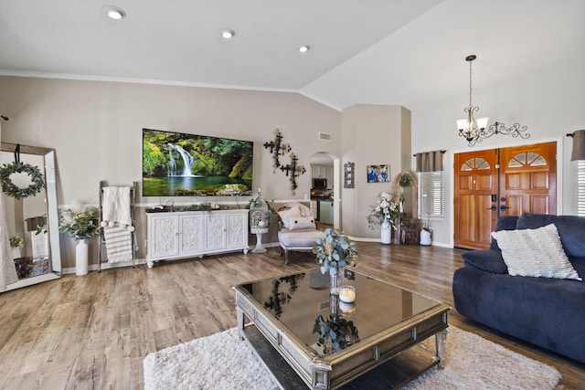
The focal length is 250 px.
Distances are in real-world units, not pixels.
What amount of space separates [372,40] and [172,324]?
435cm

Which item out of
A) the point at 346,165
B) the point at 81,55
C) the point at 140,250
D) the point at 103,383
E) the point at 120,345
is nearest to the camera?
the point at 103,383

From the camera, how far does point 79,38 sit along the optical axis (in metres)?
3.07

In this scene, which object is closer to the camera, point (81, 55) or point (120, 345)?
point (120, 345)

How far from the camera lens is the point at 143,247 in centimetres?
430

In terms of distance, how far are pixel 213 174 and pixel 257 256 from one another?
1738 mm

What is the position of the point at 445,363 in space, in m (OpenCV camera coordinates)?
(1.08, 1.20, 1.80)

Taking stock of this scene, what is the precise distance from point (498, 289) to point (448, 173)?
405cm

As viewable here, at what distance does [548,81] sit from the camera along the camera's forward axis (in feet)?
13.8

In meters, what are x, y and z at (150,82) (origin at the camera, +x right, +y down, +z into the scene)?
(-2.43, -1.93, 4.37)

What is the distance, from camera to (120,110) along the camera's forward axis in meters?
4.16

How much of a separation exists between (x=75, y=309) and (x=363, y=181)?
5577mm

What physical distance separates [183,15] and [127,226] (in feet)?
10.2

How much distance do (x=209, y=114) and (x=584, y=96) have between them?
20.1ft

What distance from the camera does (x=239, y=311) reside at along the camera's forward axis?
2.07 meters

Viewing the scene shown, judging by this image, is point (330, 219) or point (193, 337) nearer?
point (193, 337)

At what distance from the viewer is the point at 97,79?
4016 millimetres

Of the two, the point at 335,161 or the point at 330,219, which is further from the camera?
the point at 330,219

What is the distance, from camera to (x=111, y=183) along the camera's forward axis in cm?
410

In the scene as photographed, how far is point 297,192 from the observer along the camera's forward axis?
5879mm

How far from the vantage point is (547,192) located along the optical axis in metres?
4.28

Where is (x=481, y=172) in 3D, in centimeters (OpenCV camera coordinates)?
(377, -46, 509)

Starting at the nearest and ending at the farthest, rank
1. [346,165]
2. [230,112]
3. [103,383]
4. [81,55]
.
[103,383], [81,55], [230,112], [346,165]
